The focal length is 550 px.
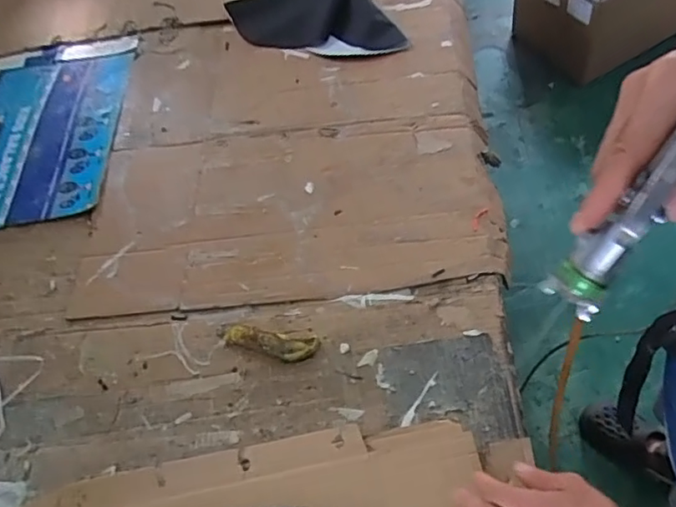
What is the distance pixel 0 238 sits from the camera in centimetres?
104.9

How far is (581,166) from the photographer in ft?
5.811

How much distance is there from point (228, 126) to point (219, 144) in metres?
0.050

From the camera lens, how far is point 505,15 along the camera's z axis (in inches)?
91.40

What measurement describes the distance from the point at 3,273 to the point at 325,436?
66.8 centimetres

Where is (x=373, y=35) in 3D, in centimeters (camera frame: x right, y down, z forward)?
(7.7, -43.9, 115.1)

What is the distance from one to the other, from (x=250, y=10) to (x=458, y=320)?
0.837 metres

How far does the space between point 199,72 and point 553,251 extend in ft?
3.642

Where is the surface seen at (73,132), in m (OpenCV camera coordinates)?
(-0.504, -0.232, 1.164)

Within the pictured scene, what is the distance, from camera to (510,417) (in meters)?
0.669

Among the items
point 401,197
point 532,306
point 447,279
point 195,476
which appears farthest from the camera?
point 532,306

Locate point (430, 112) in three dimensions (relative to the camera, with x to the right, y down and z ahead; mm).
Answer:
(174, -260, 1029)

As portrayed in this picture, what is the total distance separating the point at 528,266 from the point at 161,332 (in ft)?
3.828

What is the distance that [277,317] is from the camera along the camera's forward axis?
82.7cm

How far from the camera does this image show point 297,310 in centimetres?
83.1

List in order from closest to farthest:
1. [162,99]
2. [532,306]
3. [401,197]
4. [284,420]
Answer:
[284,420], [401,197], [162,99], [532,306]

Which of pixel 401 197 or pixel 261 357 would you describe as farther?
pixel 401 197

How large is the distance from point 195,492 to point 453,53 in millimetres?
910

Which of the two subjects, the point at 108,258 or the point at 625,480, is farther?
the point at 625,480

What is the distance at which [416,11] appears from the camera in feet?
3.918

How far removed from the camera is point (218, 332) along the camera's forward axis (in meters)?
0.831

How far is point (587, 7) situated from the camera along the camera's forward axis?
1761mm
